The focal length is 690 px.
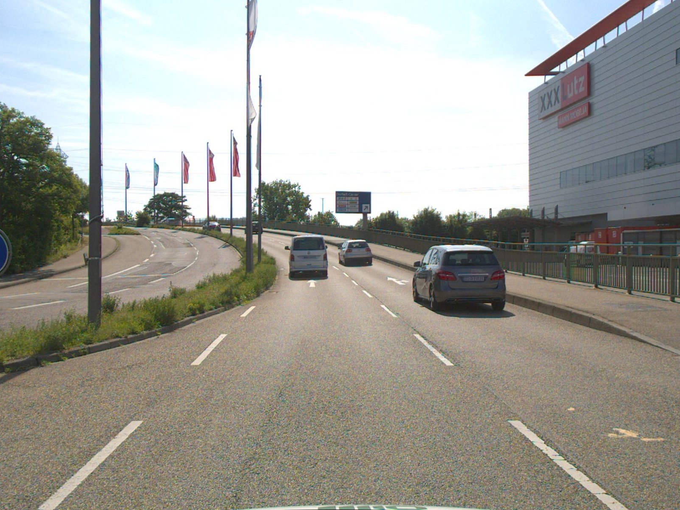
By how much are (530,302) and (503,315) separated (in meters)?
2.93

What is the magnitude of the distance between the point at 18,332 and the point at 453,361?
234 inches

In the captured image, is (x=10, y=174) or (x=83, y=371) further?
(x=10, y=174)

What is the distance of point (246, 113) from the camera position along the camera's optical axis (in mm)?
27418

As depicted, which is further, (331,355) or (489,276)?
(489,276)

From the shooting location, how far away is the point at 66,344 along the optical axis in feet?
31.3

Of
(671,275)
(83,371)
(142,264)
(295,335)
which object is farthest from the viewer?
(142,264)

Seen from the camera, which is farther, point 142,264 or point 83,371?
point 142,264

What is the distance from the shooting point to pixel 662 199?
69262 mm

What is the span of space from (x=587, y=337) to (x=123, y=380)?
717 centimetres

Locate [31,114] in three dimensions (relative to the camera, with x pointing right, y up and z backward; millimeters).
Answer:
(-18548, 8062, -41152)

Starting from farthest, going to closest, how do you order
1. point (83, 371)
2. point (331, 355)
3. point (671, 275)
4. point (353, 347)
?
1. point (671, 275)
2. point (353, 347)
3. point (331, 355)
4. point (83, 371)

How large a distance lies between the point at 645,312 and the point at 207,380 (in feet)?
29.0

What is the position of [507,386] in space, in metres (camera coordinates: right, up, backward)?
(1.81, -1.35, -7.42)

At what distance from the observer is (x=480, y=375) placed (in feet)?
26.5

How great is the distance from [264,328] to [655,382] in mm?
6464

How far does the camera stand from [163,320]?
40.2 feet

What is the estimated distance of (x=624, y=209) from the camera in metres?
76.8

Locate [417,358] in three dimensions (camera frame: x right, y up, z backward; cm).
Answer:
(103, -132, -919)

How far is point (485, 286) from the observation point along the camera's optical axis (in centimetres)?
1541

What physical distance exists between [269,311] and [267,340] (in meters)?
4.17

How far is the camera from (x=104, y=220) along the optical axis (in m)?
11.7

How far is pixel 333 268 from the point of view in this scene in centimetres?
3527
